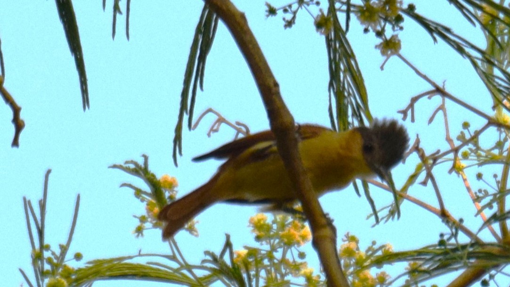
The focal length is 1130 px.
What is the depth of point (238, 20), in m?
0.473
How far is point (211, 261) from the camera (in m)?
0.527
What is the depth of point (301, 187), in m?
0.478
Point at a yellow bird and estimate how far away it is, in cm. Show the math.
Position in the image: (271, 176)
Edge pixels: (160, 212), (407, 135)
Apparent size = √((407 − 160)² + (212 − 135)²) = 259 px
True size ≈ 16.0 cm
Depth = focal length × true size / apparent size = 1130 × 16.0 / 259 = 69.8 cm
